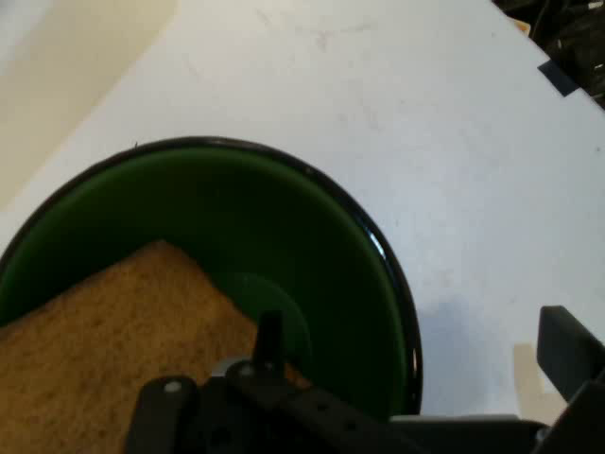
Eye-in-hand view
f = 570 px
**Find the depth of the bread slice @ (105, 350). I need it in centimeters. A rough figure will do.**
I'd estimate 20 centimeters.

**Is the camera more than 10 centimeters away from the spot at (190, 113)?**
Yes.

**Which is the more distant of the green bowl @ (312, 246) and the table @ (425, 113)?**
Probably the table.

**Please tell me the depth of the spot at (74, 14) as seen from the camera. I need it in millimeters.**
Roughly 292 millimeters.

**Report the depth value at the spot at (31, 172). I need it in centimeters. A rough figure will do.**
It's 28 centimeters away.

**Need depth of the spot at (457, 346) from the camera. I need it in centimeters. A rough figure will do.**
The camera is 23 centimeters from the spot at (457, 346).

